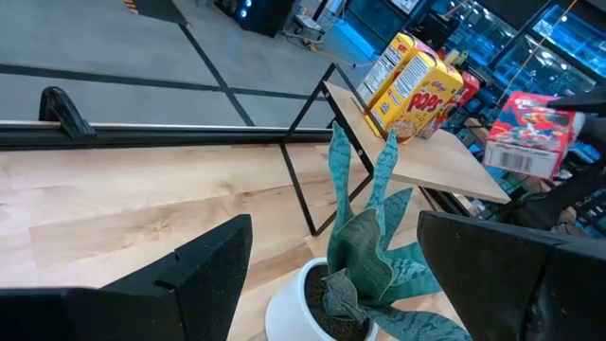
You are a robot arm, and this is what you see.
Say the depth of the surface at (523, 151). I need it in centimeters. 41.2
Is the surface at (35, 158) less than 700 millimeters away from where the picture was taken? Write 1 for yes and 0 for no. 1
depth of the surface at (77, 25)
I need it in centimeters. 156.2
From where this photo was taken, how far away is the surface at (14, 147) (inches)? 12.2
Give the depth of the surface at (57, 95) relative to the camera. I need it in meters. 0.314
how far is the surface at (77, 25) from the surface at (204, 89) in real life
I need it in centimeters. 68.2
